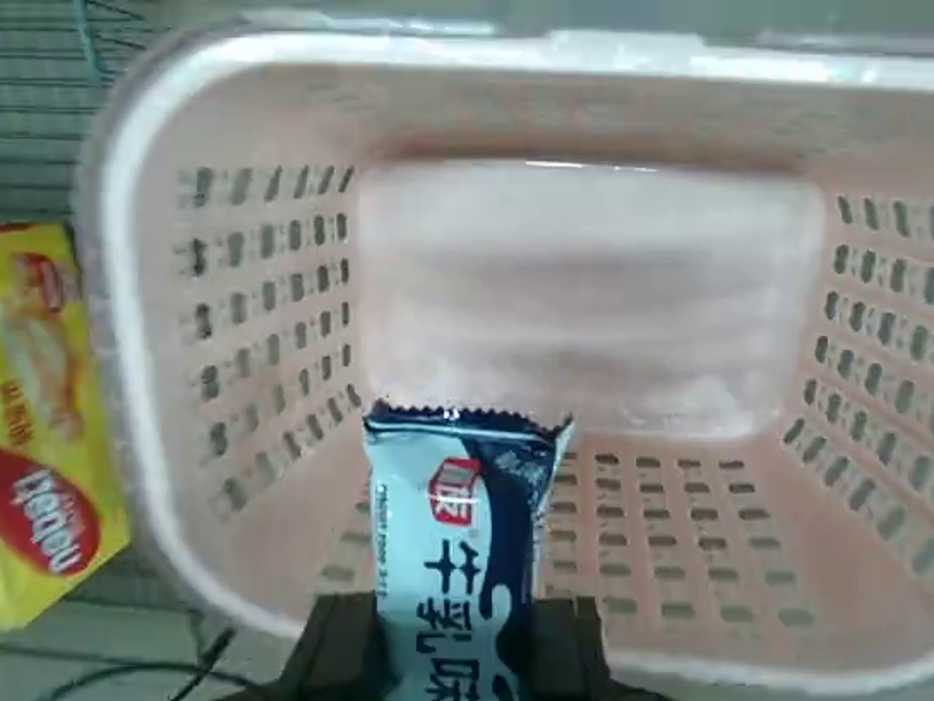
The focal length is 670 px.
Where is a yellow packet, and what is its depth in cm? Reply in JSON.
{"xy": [24, 431], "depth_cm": 34.2}
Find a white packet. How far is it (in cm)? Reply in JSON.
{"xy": [451, 592], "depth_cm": 11.8}
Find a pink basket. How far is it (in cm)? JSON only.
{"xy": [756, 431], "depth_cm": 36.0}
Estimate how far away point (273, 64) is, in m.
0.170
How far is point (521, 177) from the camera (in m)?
0.328
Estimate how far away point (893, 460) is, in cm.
26.3
